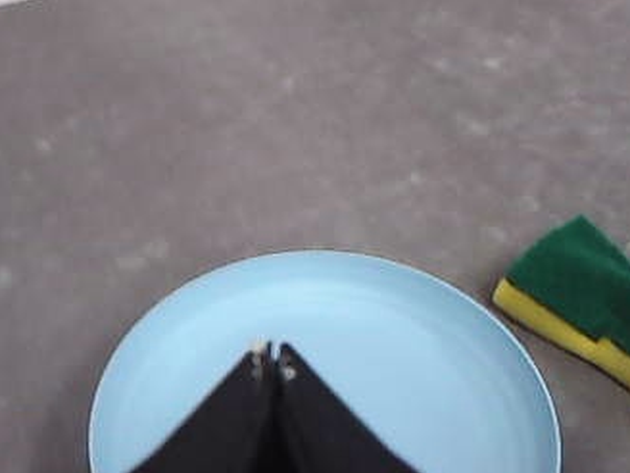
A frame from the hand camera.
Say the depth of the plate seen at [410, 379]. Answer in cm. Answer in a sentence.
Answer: Looking through the camera, the plate seen at [410, 379] is about 43 cm away.
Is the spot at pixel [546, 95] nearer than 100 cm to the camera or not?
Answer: yes
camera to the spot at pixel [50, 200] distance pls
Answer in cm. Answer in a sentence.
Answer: Relative to the camera, the spot at pixel [50, 200] sits at a depth of 53 cm.
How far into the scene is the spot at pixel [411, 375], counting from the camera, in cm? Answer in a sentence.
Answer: The spot at pixel [411, 375] is at a depth of 43 cm.
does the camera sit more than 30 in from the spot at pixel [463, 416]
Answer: no
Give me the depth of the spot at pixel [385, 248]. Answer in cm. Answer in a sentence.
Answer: The estimated depth of the spot at pixel [385, 248] from the camera is 51 cm.
